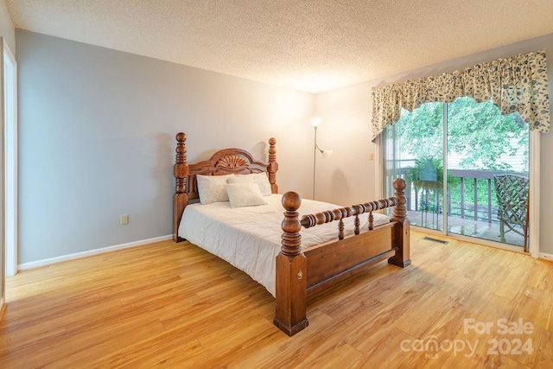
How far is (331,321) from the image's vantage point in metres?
1.84

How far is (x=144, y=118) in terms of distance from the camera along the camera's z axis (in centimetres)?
338

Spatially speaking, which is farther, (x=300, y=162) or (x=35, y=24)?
(x=300, y=162)

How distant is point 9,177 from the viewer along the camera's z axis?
2.52m

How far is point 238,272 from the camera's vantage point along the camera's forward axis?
2664 mm

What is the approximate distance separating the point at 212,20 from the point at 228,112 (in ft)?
5.54

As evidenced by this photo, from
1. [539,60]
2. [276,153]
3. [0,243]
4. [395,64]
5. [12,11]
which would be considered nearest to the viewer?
[0,243]

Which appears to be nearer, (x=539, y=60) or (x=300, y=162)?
(x=539, y=60)

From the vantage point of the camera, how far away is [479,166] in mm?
3471

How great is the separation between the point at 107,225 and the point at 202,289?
1690mm

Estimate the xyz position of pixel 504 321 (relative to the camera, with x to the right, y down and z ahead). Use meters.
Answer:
(1.59, 0.96, 1.84)

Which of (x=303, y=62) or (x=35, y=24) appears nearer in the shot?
(x=35, y=24)

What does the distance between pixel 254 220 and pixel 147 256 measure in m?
1.43

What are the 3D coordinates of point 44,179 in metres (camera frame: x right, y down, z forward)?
(-2.46, -0.06, 2.80)

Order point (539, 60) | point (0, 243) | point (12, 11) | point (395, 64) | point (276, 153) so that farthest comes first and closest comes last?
1. point (276, 153)
2. point (395, 64)
3. point (539, 60)
4. point (12, 11)
5. point (0, 243)

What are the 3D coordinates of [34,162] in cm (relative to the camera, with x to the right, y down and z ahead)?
(-252, -23, 274)

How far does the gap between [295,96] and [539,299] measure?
4.22 meters

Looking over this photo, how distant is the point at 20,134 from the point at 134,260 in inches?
66.9

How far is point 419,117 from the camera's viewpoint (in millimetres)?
3943

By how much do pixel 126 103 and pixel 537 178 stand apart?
487 cm

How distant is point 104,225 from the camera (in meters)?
3.17

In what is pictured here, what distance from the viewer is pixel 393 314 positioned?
193cm

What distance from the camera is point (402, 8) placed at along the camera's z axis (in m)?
2.29
